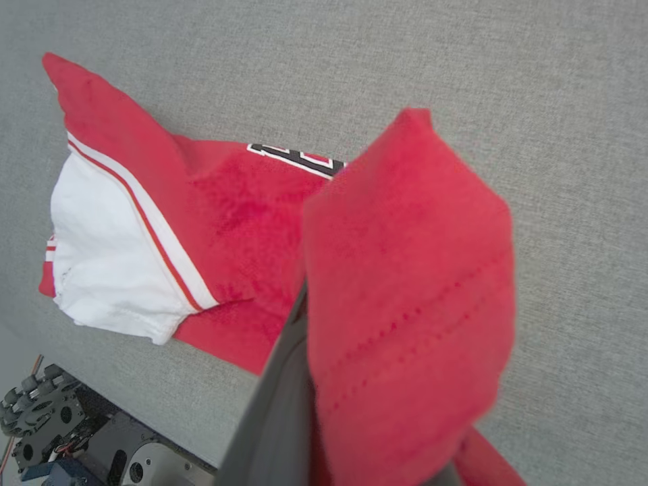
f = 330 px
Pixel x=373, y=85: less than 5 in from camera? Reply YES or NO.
NO

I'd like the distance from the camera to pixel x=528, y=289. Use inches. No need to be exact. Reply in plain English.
Estimated at 7 in.

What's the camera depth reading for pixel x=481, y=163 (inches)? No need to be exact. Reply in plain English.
7 in.

